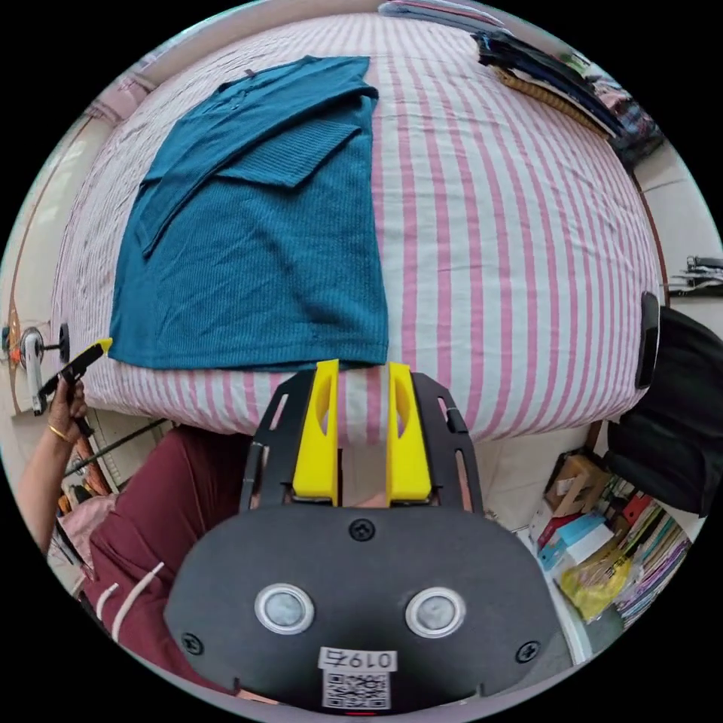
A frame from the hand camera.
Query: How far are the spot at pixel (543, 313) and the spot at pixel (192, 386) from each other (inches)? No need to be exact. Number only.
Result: 18
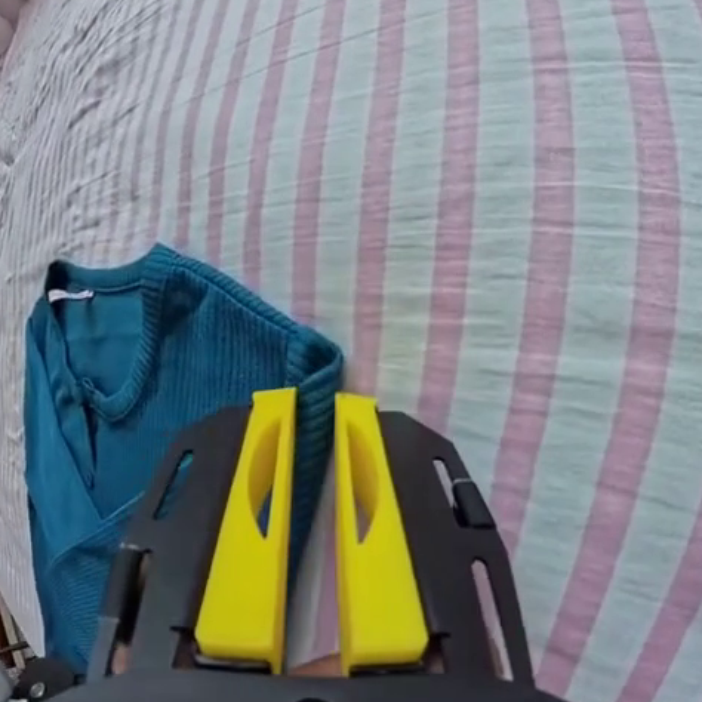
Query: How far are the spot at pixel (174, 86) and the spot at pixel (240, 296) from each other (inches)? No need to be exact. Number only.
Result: 8
